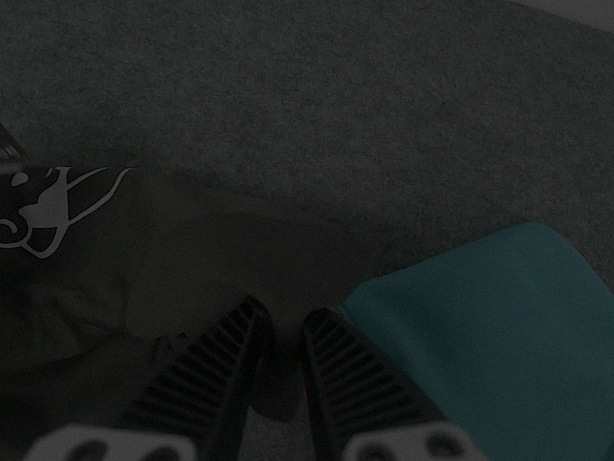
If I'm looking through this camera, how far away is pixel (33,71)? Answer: Somewhere near 29.2 centimetres.
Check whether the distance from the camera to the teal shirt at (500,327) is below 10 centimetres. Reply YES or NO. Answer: NO
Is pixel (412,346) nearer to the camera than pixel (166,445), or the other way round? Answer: I'd say pixel (166,445).
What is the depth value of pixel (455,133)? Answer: I'd say 34.3 centimetres.
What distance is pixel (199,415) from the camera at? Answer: Roughly 8.5 centimetres from the viewpoint.
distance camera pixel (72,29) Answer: Somewhere near 30.6 centimetres.
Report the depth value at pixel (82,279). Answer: I'd estimate 21.4 centimetres.
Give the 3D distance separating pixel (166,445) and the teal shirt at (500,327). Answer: approx 20.9 centimetres
